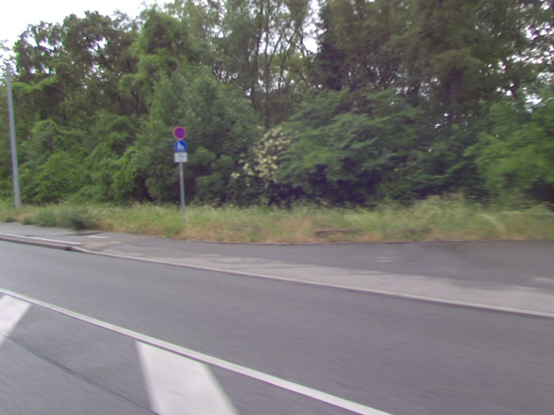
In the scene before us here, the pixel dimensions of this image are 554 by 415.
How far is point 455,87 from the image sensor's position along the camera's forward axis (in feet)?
63.8

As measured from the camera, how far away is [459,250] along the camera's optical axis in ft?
36.7

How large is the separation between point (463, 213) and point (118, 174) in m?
19.5

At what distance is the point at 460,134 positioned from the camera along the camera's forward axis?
18.1 meters

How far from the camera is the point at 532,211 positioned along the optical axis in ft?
42.2

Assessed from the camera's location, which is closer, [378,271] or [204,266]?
[378,271]

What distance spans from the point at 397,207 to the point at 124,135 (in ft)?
71.6

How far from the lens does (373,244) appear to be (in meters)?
13.3

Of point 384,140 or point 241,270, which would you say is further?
point 384,140

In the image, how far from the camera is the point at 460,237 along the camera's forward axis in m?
13.3

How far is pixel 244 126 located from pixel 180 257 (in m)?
12.3

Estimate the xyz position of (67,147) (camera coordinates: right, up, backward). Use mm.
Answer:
(-15457, 4335, -38075)

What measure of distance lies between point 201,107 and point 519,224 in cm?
1440

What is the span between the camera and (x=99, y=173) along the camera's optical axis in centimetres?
3056

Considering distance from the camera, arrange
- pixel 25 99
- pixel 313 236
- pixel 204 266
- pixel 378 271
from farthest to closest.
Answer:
pixel 25 99 → pixel 313 236 → pixel 204 266 → pixel 378 271

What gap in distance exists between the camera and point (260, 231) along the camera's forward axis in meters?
14.9

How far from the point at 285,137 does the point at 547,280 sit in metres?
16.4

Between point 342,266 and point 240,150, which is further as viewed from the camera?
point 240,150

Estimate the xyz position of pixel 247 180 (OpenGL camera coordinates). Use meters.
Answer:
(-1.21, 1.14, -21.49)

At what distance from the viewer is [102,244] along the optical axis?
15.7 m

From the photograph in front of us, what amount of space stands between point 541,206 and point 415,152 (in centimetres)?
691

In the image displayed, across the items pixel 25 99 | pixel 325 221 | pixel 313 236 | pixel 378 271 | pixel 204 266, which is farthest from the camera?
pixel 25 99

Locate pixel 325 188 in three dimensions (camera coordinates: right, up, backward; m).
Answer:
(1.92, 0.73, -19.61)
